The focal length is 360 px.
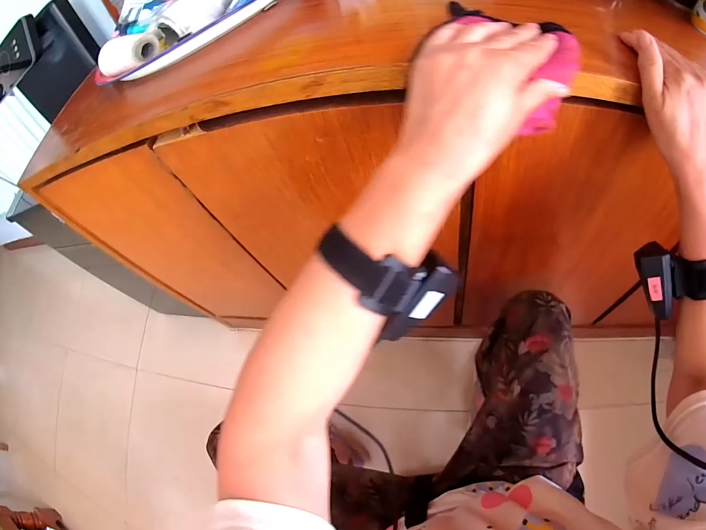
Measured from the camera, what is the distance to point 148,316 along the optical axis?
3.984 ft

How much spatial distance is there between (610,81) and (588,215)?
0.21 meters

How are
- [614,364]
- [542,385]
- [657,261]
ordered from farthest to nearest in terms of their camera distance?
[614,364] > [542,385] > [657,261]

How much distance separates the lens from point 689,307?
0.21 m

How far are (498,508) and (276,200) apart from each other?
42.6 centimetres

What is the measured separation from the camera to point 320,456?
9.41 inches

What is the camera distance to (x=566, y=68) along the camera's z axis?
7.59 inches

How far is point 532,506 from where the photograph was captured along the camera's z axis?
28.2cm

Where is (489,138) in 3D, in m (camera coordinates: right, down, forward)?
(0.078, -0.075, 0.191)

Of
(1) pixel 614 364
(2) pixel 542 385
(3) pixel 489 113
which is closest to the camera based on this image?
(3) pixel 489 113

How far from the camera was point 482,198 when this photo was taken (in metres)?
0.37

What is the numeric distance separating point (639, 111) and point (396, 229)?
23.3cm

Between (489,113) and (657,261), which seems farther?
(657,261)

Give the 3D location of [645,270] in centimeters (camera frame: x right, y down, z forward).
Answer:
(24.9, 0.1, 23.4)

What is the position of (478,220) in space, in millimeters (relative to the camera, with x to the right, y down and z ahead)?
(149, -55, 410)

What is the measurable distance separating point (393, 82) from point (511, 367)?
41.0 cm

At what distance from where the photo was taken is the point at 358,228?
21.1 centimetres

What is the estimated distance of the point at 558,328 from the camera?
0.43m

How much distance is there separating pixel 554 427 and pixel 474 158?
424 mm

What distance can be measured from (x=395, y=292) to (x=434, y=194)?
0.206ft

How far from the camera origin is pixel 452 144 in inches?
7.41

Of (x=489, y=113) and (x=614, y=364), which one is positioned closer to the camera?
(x=489, y=113)
